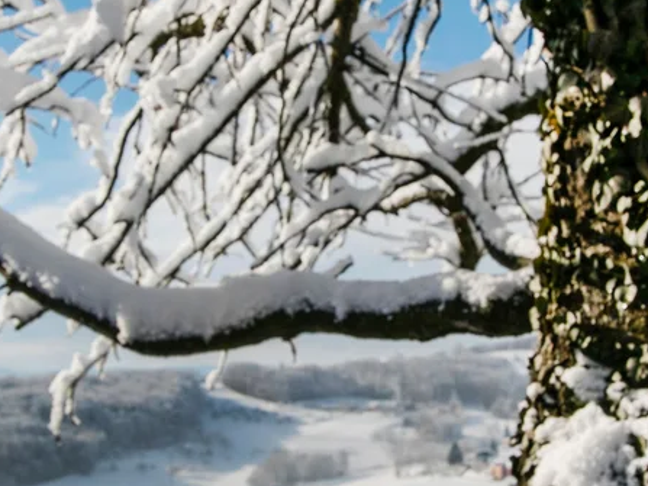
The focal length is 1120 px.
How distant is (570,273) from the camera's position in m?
2.85

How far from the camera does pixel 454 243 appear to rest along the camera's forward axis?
16.8 ft

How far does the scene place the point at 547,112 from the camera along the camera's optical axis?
302 centimetres

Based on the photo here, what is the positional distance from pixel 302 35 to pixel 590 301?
6.89ft

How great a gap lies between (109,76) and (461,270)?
177cm

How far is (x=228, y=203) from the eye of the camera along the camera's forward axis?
15.3 ft

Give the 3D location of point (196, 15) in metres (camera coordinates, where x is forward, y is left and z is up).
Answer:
(5.00, 0.57, 1.02)

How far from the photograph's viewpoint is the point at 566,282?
2.86 meters

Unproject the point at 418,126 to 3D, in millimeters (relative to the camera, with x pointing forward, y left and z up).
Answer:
(4850, -404, 503)

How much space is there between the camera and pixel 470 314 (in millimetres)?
3823

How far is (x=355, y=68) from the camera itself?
5.18m

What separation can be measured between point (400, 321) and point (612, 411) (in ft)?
4.34

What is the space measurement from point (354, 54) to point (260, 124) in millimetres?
898

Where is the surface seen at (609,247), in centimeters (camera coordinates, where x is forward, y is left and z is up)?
(273, -69, -1)

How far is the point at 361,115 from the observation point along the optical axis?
5.19 meters

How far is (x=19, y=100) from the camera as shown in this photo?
337 cm
